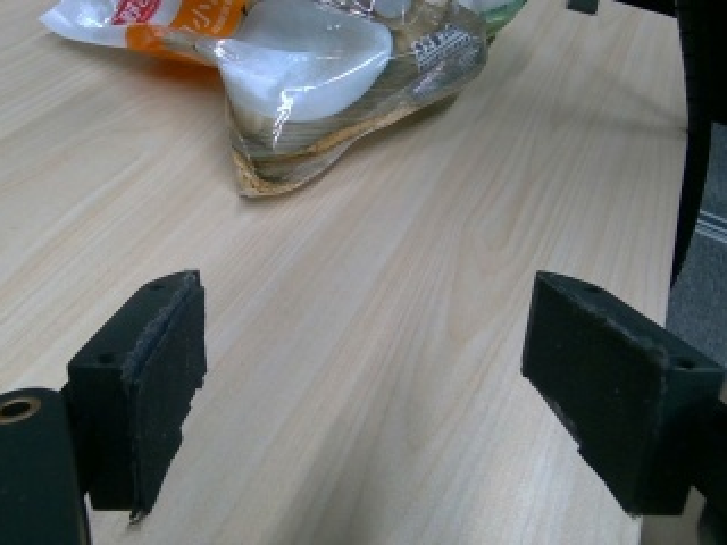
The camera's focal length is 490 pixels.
I want to know how far the surface at (262, 434) is from the camera.
5.9 inches
Report the depth value at the packet at (319, 78).
8.3 inches
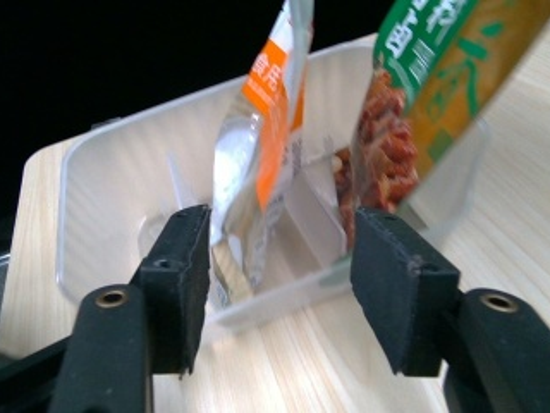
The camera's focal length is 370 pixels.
I want to know how far the bin at (105, 181) is from the camera.
10.5 inches
Report the depth value at the surface at (11, 346).
10.0 inches
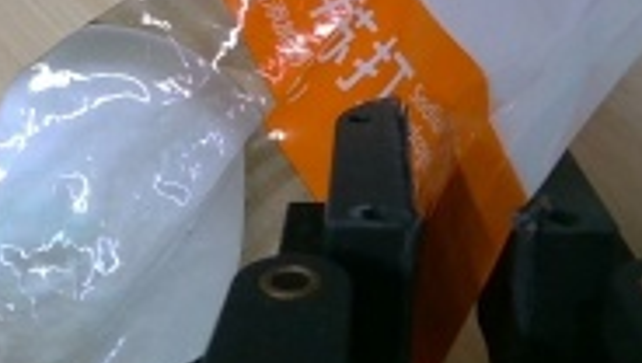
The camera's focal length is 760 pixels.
I want to know how far the surface at (633, 85) is from the camera.
6.2 inches
Report the depth value at the surface at (594, 228).
2.9 inches
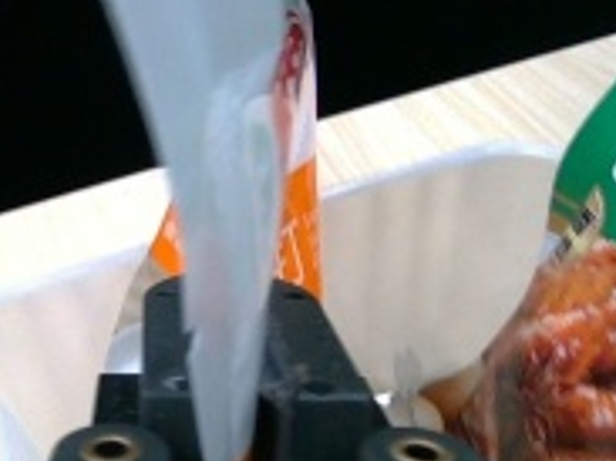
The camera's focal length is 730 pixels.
I want to know how far the surface at (79, 402) is from the camera.
8.2 inches
Report the depth value at the surface at (287, 338).
3.5 inches
